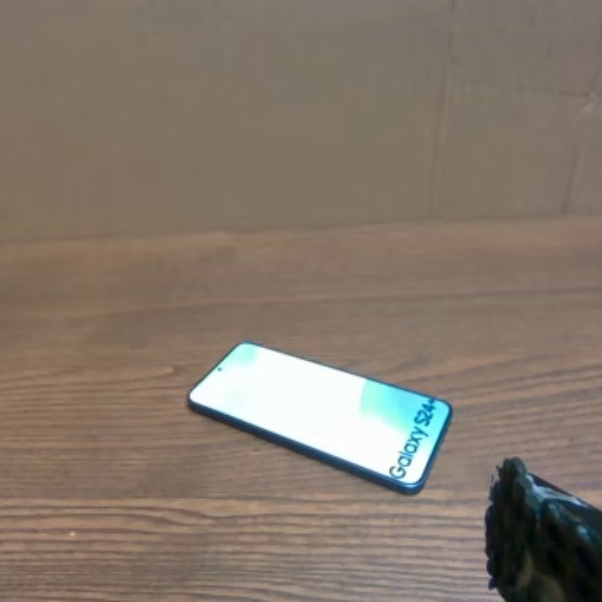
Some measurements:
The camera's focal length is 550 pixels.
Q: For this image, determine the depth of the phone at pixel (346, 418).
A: 334 mm
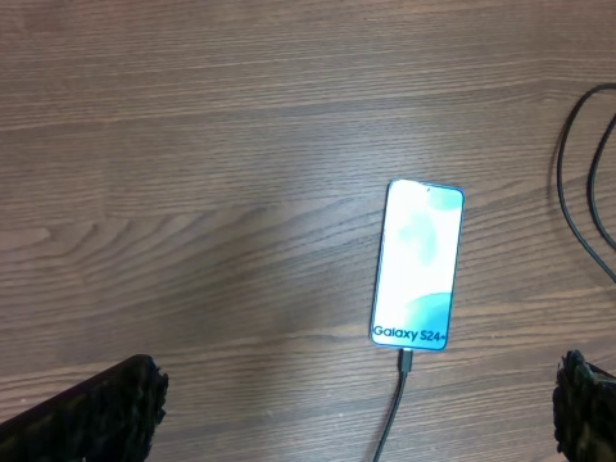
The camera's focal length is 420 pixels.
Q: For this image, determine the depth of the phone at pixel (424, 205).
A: 402 mm
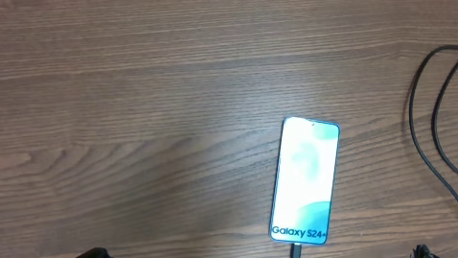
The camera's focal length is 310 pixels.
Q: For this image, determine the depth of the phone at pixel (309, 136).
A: 402 mm
